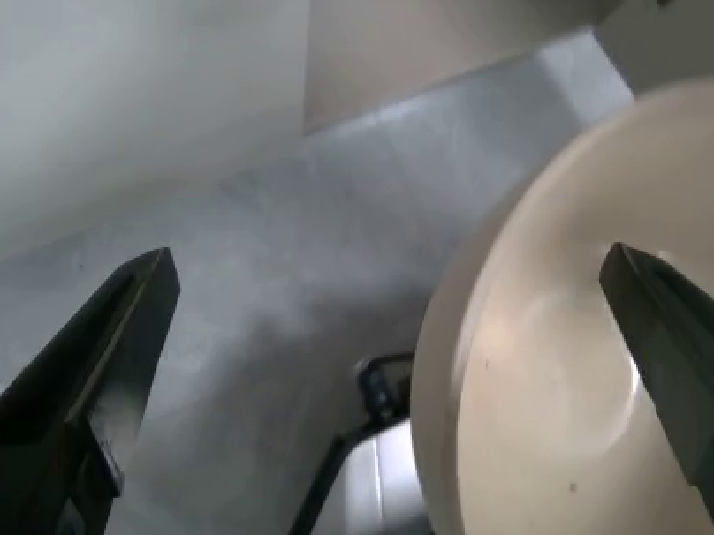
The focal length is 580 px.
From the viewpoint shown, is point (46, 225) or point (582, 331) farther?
point (46, 225)

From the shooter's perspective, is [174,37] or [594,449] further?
[174,37]

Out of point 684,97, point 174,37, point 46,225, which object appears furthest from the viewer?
point 46,225

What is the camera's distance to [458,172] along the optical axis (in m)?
0.747

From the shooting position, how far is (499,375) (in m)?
0.175

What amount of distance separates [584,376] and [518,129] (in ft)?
2.101

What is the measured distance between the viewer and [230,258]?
692 millimetres

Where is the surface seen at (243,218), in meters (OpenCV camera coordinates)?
(-0.138, -0.059, 0.699)

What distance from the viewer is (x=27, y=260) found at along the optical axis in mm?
650

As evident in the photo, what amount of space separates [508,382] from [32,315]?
630 millimetres

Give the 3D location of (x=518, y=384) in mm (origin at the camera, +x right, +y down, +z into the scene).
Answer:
(49, 36, 175)

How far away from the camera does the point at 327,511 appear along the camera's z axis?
0.469m

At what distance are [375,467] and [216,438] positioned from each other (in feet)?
0.903

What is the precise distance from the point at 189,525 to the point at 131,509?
70 mm

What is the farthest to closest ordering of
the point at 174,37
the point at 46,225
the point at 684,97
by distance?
the point at 46,225
the point at 174,37
the point at 684,97

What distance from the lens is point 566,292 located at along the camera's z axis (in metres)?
0.178

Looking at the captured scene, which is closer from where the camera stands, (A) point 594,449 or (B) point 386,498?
(A) point 594,449

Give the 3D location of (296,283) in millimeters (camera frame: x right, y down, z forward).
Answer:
(-75, 20, 704)

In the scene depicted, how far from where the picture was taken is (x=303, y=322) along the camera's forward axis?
2.303ft

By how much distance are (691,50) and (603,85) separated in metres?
0.211

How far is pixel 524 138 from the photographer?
30.11 inches

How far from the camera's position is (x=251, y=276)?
69.5 centimetres

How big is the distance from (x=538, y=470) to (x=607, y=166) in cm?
9.3
